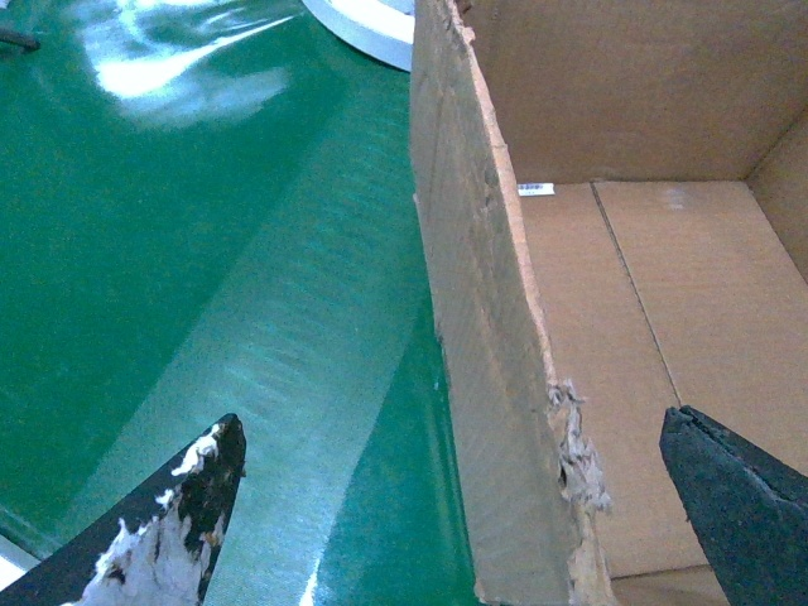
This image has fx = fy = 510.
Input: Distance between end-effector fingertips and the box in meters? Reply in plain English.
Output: From the fingertips, the distance to the box comes to 0.329 m.
